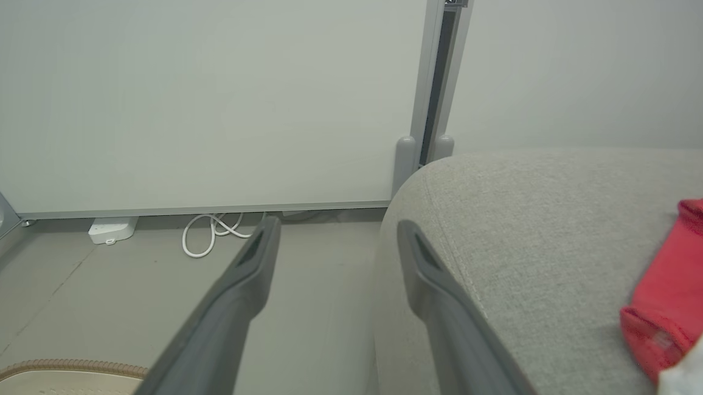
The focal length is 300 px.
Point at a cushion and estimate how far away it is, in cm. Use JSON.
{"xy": [537, 239], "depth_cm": 20.0}
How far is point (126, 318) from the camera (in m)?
0.560
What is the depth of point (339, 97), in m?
0.563
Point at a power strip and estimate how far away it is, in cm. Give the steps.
Pixel: (112, 230)
Opposite edges: (88, 231), (133, 230)
Size in pixels = √((133 − 88)² + (231 − 230)²) = 45 px
Physical size ≈ 10.4 cm
Depth = focal length × physical size / size in pixels = 300 × 10.4 / 45 = 69.3 cm
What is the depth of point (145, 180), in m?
0.659
